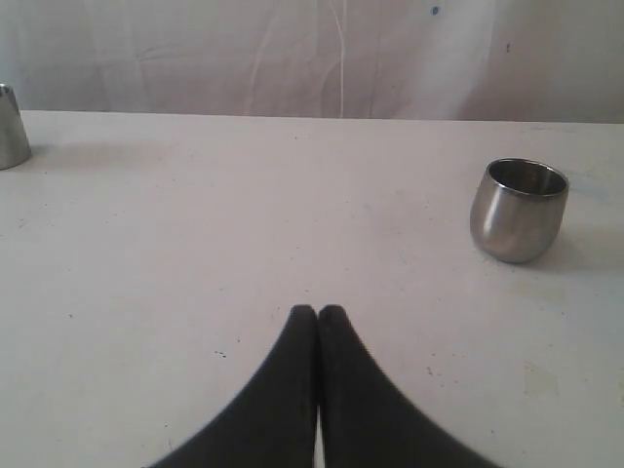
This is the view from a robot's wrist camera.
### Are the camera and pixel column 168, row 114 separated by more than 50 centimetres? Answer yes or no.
Yes

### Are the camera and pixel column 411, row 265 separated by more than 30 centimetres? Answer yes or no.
Yes

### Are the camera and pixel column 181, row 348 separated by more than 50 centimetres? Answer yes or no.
No

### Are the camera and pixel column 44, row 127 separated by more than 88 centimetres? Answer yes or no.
No

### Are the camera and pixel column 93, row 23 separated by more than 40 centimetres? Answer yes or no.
Yes

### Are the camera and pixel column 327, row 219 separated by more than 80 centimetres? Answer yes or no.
No

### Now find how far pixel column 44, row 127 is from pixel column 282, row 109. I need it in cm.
Approximately 34.8 centimetres.

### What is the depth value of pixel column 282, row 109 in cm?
About 79.2 centimetres.

